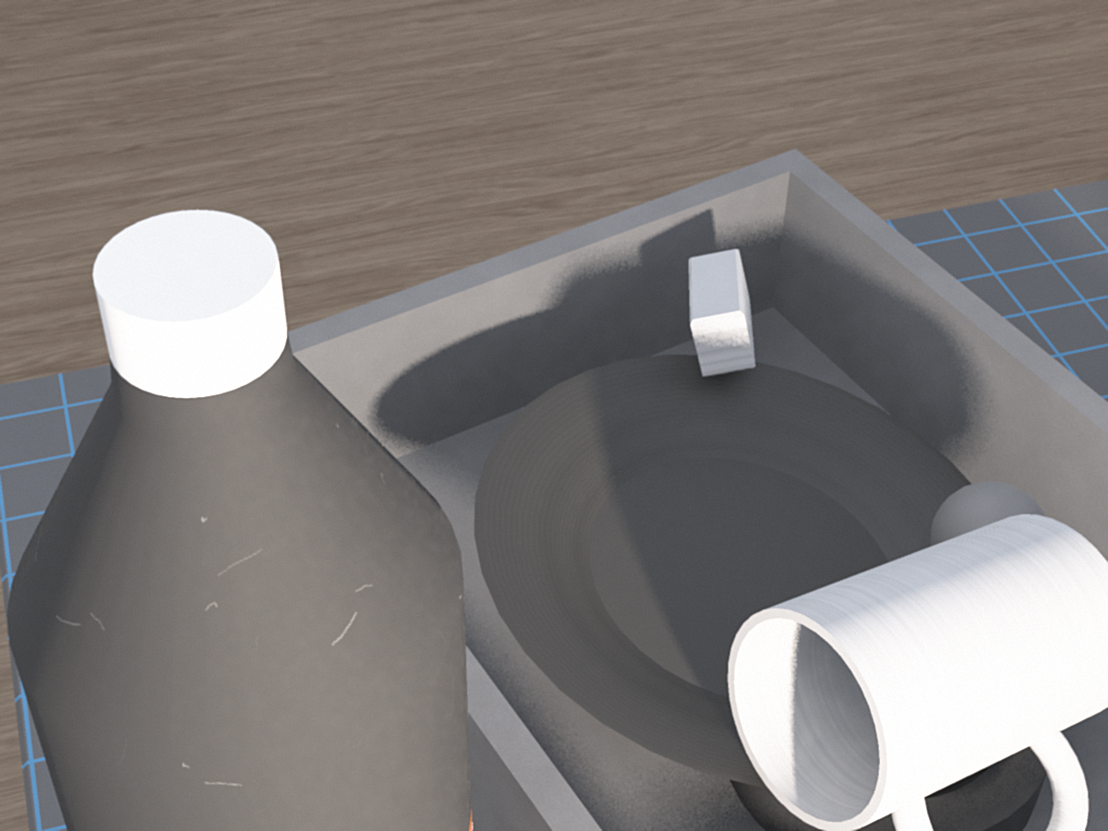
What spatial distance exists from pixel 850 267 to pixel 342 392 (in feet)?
0.69

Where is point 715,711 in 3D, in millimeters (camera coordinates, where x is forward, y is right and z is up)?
(552, 51, -93)

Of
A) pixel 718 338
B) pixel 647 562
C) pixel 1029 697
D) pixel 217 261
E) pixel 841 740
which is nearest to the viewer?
pixel 217 261

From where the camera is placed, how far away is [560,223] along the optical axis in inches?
89.73

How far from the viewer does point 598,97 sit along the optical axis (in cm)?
249.9

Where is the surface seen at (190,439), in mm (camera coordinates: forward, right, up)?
(295, -61, -4)

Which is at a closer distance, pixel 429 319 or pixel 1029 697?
pixel 1029 697

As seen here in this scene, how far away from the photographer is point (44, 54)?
8.414ft

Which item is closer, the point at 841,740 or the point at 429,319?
the point at 841,740

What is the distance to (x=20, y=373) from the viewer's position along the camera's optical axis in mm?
2053

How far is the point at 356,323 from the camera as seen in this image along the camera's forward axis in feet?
2.12

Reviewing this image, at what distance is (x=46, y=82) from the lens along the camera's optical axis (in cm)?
250.9

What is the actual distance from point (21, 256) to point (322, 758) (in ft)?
6.62

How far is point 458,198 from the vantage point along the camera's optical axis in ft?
7.60

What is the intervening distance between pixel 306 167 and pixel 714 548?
183.8 cm

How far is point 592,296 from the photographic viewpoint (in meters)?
0.70

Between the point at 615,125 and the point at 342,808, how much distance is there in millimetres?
2176
